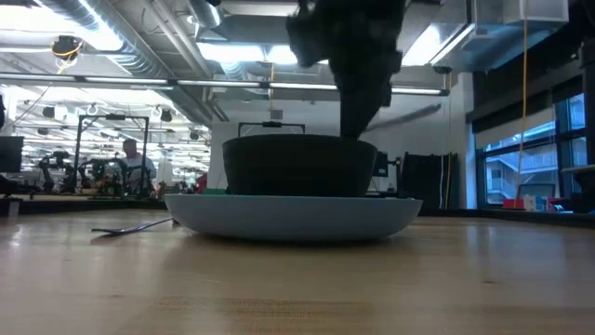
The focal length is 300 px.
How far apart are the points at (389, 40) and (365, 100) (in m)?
0.054
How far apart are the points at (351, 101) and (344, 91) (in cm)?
1.2
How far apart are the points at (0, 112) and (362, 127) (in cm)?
46.8
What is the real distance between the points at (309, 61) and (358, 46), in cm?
8.7
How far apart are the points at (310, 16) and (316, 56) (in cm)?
5.5
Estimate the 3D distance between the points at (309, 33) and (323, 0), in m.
0.079
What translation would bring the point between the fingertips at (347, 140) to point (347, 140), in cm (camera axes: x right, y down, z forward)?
0.0, 0.1, 0.2
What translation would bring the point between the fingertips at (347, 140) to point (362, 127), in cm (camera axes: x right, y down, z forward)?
1.5, -1.3, 0.1
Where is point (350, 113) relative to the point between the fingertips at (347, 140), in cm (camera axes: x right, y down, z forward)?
0.2, -2.4, -0.9
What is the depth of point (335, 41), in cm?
31.1
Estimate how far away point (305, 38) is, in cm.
30.2
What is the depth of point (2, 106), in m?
0.399
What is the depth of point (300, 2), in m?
0.290
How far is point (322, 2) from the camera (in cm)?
22.4
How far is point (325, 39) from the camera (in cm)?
30.8
